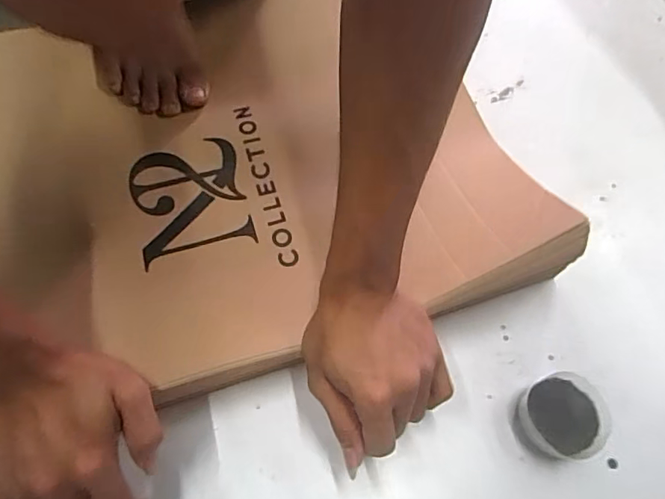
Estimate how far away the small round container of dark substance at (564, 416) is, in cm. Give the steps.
Edges: (517, 414), (609, 414)
Real size ≈ 7.4 cm
Size in the image = 609 - 517 = 92 px
Focal length ≈ 510 px
Depth = focal length × real size / size in the image = 510 × 7.4 / 92 = 41.0 cm
